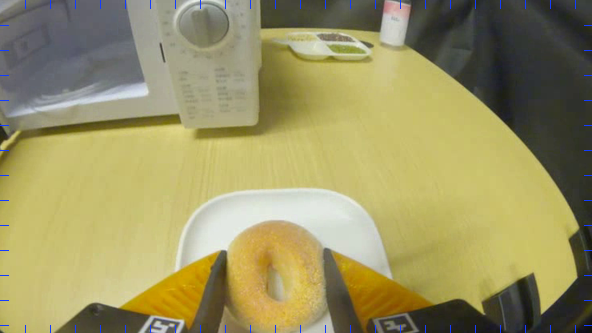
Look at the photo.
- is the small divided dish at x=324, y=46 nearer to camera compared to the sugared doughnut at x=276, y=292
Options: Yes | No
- No
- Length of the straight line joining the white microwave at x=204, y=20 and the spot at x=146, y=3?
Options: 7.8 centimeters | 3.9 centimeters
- 7.8 centimeters
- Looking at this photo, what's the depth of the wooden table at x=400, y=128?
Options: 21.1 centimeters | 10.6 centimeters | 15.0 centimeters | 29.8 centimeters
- 29.8 centimeters
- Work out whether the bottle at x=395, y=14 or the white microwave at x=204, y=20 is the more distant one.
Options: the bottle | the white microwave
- the bottle
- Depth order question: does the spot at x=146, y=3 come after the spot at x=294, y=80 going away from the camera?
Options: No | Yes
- No
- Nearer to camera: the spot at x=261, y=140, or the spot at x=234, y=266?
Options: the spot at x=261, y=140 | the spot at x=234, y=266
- the spot at x=234, y=266
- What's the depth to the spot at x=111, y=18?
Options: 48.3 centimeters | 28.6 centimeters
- 28.6 centimeters
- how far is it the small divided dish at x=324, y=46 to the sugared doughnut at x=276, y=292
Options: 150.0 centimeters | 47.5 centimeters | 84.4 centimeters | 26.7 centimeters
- 47.5 centimeters
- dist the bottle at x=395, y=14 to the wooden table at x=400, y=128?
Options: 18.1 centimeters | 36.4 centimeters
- 36.4 centimeters
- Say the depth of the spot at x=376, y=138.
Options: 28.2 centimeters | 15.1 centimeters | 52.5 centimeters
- 28.2 centimeters
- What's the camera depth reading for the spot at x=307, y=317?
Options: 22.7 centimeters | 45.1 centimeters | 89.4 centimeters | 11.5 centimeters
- 11.5 centimeters
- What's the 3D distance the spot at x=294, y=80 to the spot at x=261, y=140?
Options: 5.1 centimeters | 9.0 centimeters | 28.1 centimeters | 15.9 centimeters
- 15.9 centimeters
